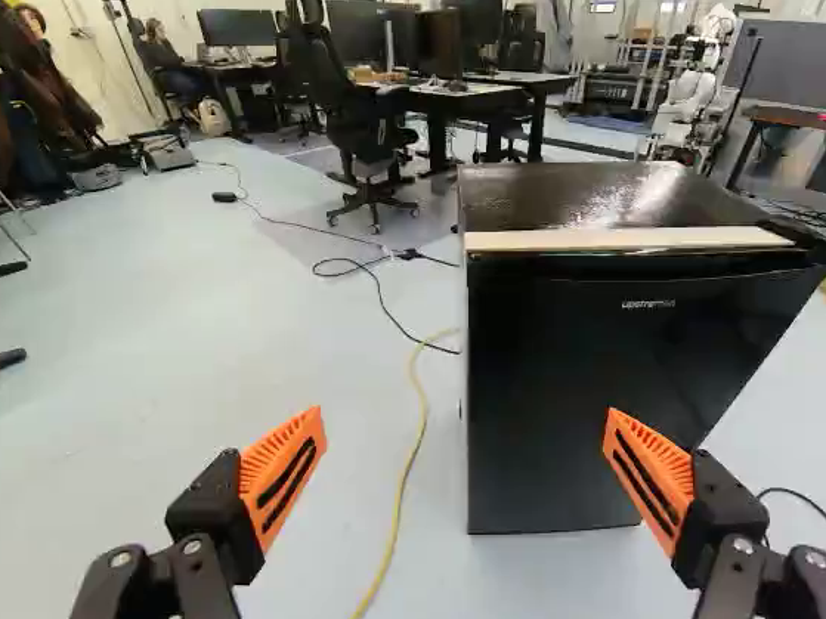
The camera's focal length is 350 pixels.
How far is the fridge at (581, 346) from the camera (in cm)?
50.4
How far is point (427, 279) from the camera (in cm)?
185.0
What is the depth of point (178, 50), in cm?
439.6
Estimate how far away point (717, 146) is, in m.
2.721
